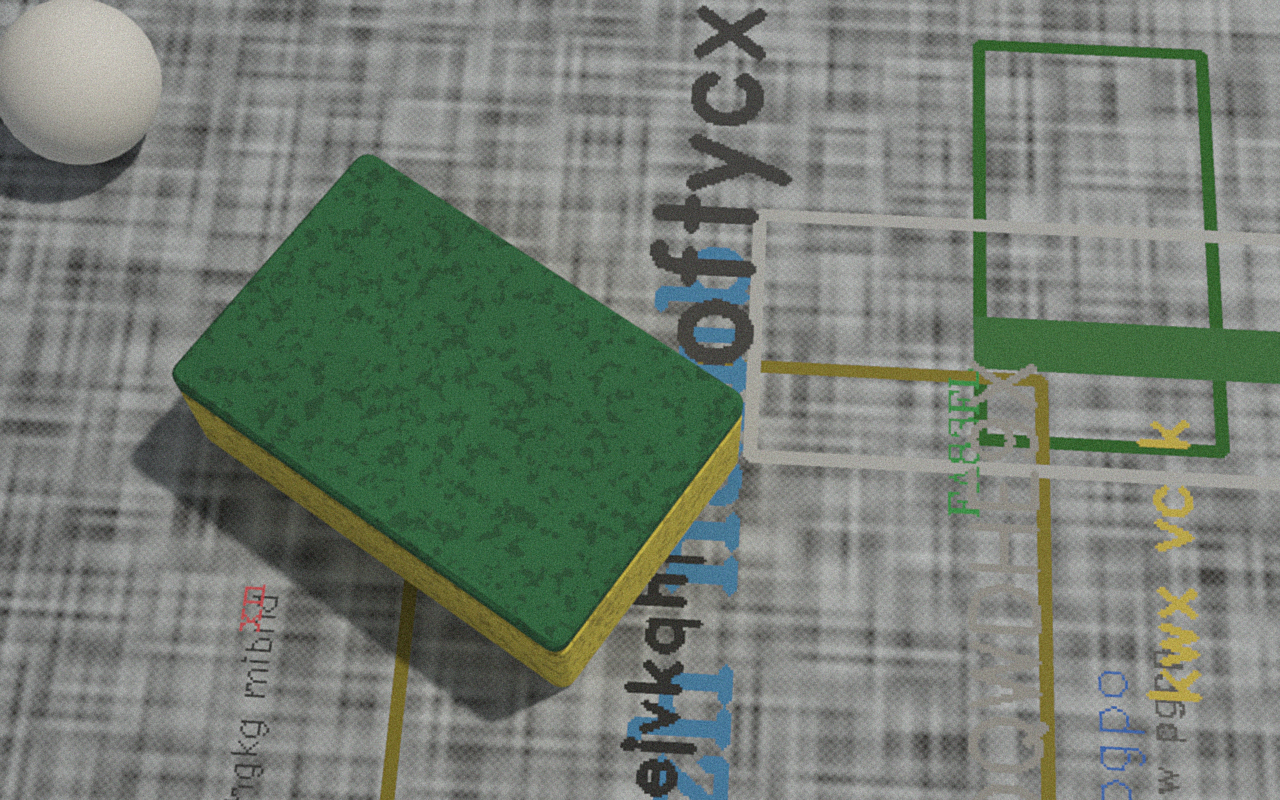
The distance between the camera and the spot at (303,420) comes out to 43cm.
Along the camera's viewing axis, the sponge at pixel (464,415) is 43cm out.
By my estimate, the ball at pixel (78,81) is 46cm from the camera.
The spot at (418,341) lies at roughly 43cm from the camera.
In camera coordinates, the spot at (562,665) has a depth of 42cm.
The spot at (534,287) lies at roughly 44cm from the camera.
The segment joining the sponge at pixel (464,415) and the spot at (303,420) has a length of 3cm.
